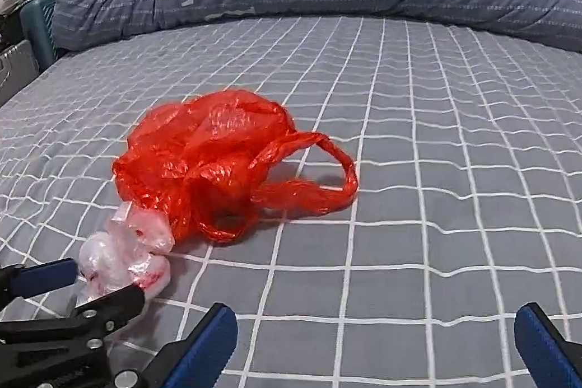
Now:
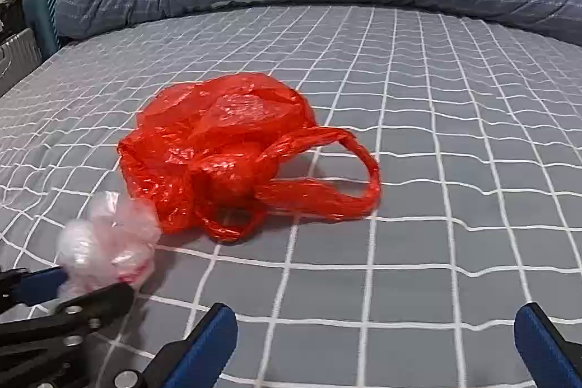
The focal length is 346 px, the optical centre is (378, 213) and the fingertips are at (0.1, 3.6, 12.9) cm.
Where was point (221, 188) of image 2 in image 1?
[219, 194]
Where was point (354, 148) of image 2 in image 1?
[336, 152]
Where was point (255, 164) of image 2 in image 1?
[249, 170]
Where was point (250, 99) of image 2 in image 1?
[238, 113]
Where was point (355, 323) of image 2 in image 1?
[333, 320]
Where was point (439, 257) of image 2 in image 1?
[413, 258]
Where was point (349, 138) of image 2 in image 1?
[327, 141]
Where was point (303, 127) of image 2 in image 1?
[287, 133]
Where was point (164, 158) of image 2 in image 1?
[160, 173]
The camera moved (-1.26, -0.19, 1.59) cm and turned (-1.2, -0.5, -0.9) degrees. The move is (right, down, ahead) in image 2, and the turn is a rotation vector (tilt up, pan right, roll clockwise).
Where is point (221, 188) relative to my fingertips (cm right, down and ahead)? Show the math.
In image 1: (219, 194)
Lens distortion: too large to triangulate
Depth ≈ 18.2 cm
Right of the camera ≈ -9.0 cm
Down from the camera ≈ -1.4 cm
From the fingertips = (right, down, depth) - fingertips = (-9.0, -1.4, 18.2) - (0.1, 3.6, 12.9) = (-9.1, -5.0, 5.3) cm
Would closing now pinch that exact spot? no
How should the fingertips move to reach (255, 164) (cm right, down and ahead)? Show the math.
In image 1: (249, 170)
Lens distortion: small
Corrected for the turn = (249, 170) rotated by (1.2, 0.5, 0.9) degrees = (253, 161)
Parallax in y = 161 - 164 = -3 px, too small to triangulate
Depth ≈ 18.2 cm
Right of the camera ≈ -6.8 cm
Down from the camera ≈ -2.7 cm
From the fingertips = (right, down, depth) - fingertips = (-6.8, -2.7, 18.2) - (0.1, 3.6, 12.9) = (-6.9, -6.3, 5.3) cm
Would closing now pinch that exact spot? no
